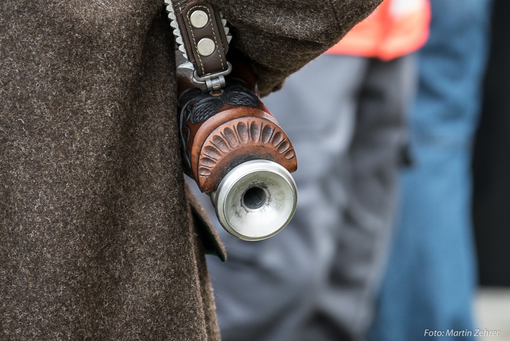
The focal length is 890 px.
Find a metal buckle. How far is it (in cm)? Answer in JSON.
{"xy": [213, 79], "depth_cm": 67.1}
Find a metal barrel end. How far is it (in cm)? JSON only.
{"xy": [255, 200], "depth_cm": 65.0}
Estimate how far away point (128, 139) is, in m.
0.67
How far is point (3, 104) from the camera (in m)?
0.64
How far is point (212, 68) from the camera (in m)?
0.67
